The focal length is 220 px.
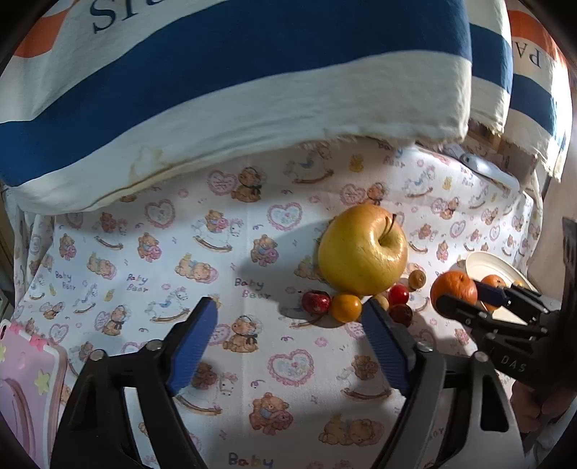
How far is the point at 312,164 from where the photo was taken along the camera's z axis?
7.67 inches

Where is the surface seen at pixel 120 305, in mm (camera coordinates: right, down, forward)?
(-171, 67, 173)

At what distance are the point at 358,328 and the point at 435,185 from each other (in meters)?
0.186

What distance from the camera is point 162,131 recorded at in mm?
108

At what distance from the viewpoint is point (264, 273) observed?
232mm

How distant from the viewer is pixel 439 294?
0.520ft

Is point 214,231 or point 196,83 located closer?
point 196,83

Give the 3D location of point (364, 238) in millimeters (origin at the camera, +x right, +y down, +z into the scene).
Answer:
(65, -2, 178)

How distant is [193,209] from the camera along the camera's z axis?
0.205 m

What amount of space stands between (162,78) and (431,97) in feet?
0.495

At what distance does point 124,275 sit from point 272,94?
24.1cm

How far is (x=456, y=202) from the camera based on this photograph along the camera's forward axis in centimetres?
23.5

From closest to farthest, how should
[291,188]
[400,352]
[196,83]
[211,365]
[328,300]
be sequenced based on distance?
[400,352] → [196,83] → [211,365] → [328,300] → [291,188]

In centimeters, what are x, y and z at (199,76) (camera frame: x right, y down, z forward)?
(-5.1, -9.6, 9.5)

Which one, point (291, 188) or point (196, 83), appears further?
point (291, 188)

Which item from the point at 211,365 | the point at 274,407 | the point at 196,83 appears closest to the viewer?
the point at 196,83

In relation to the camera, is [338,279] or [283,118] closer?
[283,118]

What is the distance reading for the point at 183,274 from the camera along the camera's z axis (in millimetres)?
219

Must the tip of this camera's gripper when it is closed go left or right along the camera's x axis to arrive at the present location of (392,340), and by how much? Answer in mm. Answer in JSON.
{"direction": "right", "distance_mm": 43}

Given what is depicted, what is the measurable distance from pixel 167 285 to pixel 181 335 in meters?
0.156

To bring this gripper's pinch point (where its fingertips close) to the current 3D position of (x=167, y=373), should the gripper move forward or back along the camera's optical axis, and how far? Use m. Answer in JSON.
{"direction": "back", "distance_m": 0.072}

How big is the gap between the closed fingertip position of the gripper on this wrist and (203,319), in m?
0.054

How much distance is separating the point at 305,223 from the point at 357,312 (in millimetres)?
107

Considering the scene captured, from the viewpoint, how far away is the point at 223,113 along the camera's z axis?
4.29 inches

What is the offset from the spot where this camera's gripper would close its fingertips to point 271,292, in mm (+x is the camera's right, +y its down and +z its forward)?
(-15, 16, 86)

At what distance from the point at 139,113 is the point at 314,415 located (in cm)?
23.6

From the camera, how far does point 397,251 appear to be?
7.32 inches
